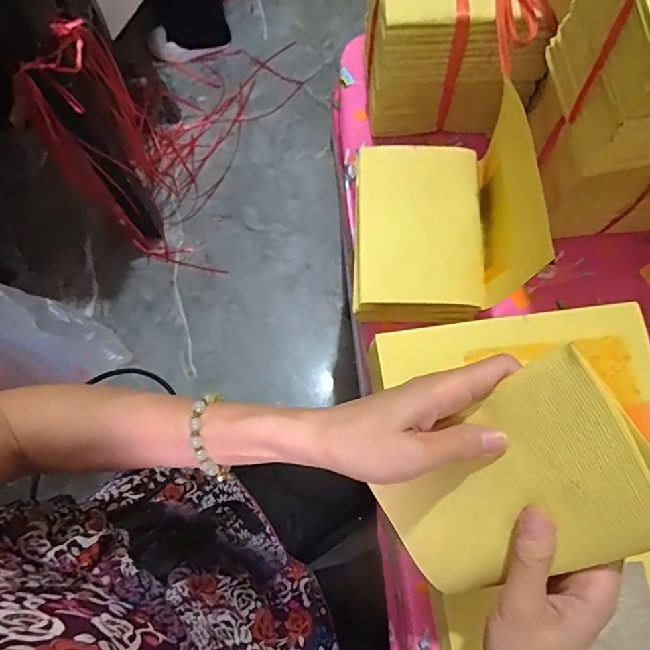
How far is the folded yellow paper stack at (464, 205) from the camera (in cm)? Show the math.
Endpoints: (505, 78), (503, 298)
Actual size ≈ 20.5 cm
Size in pixels = √((505 - 503)² + (298 - 78)²) = 220 px
Focal length ≈ 500 px
Distance from the camera = focal length × actual size / size in pixels = 500 × 20.5 / 220 = 46.6 cm
